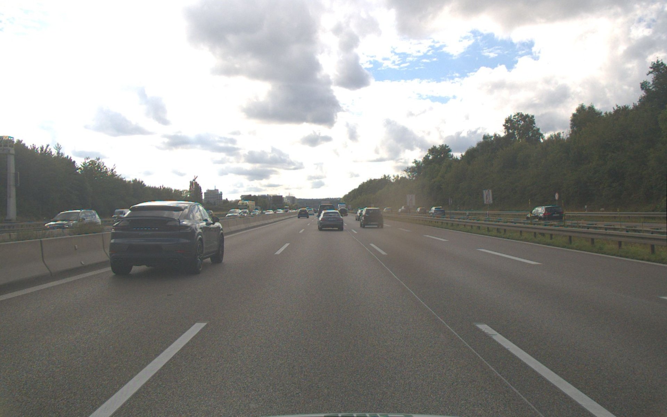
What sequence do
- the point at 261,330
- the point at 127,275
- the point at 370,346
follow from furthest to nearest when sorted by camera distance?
1. the point at 127,275
2. the point at 261,330
3. the point at 370,346

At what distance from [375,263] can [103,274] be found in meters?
6.95

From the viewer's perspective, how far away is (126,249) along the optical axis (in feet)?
34.5

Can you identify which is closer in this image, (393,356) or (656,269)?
(393,356)

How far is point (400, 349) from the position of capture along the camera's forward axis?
6046mm

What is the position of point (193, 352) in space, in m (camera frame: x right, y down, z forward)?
(-1.54, 1.49, 5.93)

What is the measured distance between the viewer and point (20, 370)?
528 cm

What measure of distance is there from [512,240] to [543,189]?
4502cm

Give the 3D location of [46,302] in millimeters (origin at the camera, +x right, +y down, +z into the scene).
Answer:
(-4822, 1531, 9257)

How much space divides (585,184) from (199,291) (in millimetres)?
55502

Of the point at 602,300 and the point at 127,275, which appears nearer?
the point at 602,300

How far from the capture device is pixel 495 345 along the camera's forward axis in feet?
20.3

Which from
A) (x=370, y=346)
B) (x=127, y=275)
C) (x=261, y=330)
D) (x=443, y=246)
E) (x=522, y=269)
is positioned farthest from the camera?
(x=443, y=246)

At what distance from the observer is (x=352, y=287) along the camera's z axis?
10.6 metres

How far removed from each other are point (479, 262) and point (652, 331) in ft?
27.6

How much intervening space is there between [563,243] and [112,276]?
56.8 ft

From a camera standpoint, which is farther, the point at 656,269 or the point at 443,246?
the point at 443,246

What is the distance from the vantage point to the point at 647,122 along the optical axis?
52.6m

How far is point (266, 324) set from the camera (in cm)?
738

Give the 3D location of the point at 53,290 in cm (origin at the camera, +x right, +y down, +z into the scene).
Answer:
(-531, 152, 1043)

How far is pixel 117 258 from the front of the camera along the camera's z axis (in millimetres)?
10493

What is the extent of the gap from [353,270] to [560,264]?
5.57 meters

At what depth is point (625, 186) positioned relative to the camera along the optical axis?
172ft
